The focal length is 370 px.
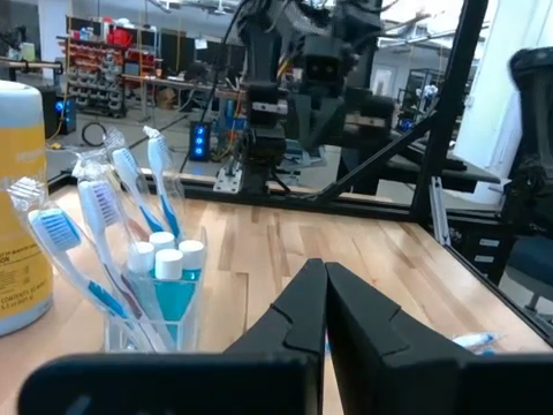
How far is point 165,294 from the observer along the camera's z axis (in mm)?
283

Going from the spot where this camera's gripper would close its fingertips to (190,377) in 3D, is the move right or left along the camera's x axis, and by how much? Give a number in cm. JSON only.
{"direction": "left", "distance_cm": 2.2}

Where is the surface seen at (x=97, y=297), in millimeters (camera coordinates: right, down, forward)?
(-106, 54, 224)

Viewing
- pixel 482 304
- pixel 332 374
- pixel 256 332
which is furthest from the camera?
pixel 482 304

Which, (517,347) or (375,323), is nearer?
(375,323)

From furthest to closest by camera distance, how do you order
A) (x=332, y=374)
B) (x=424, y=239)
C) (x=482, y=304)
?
(x=424, y=239), (x=482, y=304), (x=332, y=374)

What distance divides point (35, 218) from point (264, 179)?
0.501 metres

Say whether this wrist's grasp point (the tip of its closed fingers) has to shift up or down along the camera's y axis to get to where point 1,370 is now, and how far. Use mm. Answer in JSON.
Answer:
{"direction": "down", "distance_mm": 99}

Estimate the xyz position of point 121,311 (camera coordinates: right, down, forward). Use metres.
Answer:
(-0.095, 0.064, 0.232)

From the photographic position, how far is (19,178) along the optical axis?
0.902 ft

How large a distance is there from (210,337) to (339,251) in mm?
243

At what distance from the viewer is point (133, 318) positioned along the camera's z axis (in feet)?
0.768

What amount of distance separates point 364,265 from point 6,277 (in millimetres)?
383

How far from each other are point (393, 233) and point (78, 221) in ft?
1.530

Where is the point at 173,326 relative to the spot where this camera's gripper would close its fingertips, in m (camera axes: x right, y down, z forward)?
(-0.082, 0.058, 0.137)

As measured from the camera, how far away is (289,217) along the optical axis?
0.614 metres

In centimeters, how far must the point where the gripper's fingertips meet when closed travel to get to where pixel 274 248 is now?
39.8

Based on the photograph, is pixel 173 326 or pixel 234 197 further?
pixel 234 197

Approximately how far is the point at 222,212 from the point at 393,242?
27.2 cm

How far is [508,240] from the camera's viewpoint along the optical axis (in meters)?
0.688

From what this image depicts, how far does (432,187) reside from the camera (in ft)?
2.148

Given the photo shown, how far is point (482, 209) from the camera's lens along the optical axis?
28.54 inches

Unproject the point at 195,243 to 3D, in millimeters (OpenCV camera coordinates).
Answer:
(-67, 30, 313)

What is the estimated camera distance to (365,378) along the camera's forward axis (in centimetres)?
6.6

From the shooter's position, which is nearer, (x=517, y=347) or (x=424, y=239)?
(x=517, y=347)

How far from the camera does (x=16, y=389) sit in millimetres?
263

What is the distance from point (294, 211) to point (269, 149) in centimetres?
12.6
